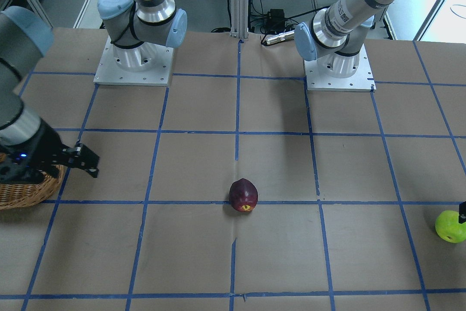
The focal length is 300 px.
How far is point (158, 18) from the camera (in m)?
0.853
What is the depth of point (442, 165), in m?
0.947
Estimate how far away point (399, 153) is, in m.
0.956
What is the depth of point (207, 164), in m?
0.909
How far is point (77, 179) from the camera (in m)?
0.867
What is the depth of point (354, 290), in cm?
75.2
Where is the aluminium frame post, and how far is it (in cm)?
(239, 8), 109.0 cm
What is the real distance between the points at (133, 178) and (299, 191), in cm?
48.2
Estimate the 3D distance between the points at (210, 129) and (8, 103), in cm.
55.9
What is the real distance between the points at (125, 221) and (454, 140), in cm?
104.9
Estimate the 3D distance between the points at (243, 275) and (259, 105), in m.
0.554
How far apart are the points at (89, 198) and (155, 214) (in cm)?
19.1
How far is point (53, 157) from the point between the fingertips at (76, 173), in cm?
9.5
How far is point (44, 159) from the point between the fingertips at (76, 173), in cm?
12.4
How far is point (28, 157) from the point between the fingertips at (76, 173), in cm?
14.1
